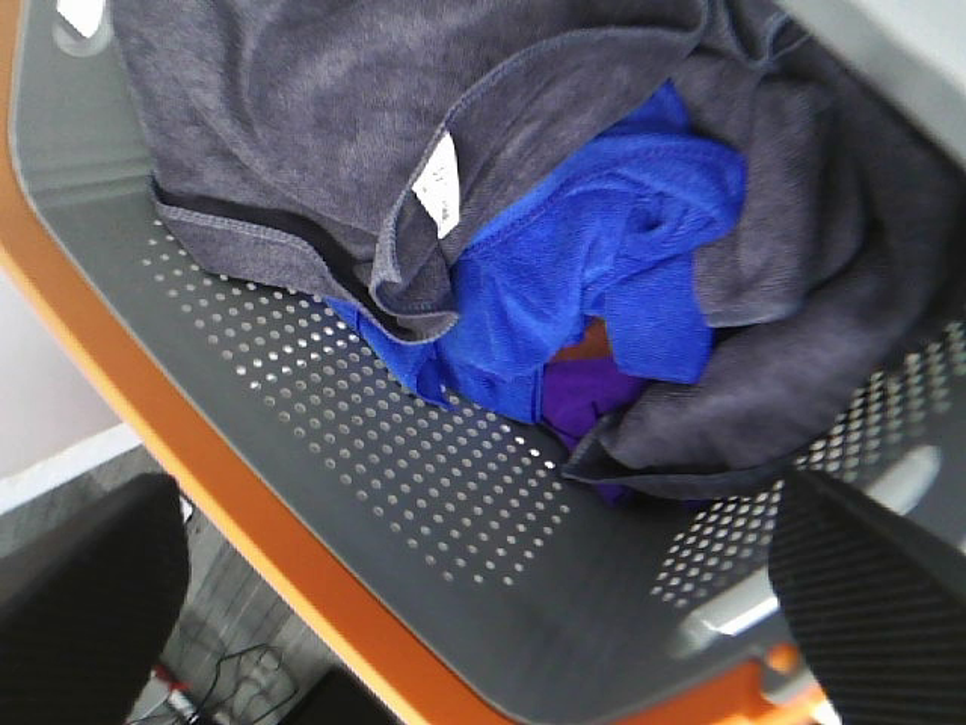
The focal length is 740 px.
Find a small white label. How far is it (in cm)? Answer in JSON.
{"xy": [438, 189], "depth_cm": 27.6}
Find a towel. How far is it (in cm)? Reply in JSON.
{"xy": [301, 121], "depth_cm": 33.4}
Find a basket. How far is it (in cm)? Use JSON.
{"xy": [347, 437], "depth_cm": 35.5}
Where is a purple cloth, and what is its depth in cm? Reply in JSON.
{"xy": [589, 399], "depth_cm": 38.7}
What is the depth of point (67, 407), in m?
0.368
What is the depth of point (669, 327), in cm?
32.2
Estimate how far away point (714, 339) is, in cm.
31.7
